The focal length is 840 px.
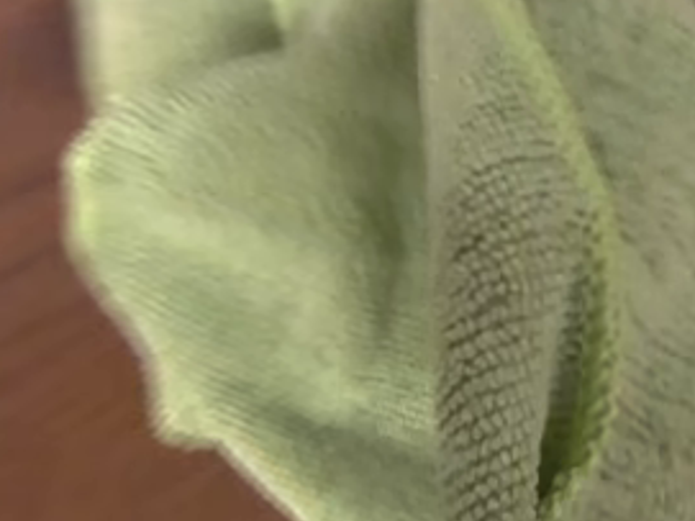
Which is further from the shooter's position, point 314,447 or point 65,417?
point 65,417

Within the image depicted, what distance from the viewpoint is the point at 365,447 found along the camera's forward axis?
0.574ft

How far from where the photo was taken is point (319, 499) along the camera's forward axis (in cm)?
17.7

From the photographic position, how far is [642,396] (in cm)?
15.1

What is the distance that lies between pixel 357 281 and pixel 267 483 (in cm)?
5.0

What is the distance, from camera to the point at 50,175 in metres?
0.233

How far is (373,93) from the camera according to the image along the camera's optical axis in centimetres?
19.6

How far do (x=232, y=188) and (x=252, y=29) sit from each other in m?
0.048

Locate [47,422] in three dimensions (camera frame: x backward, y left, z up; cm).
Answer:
(-21.5, 7.2, -4.0)

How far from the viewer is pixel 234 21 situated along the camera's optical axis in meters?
0.218

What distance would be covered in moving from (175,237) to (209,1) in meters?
0.063

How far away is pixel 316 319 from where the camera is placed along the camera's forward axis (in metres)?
0.181

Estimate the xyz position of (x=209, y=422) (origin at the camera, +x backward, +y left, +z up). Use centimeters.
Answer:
(-19.2, 3.0, -3.6)

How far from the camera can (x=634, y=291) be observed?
15.7cm

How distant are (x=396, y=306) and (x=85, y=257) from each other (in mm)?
84

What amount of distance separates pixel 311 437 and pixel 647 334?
7.4 cm

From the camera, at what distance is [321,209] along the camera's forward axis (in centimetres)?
18.7

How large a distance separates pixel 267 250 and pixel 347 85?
43 mm

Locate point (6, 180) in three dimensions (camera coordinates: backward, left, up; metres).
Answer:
(-0.237, 0.087, 0.020)
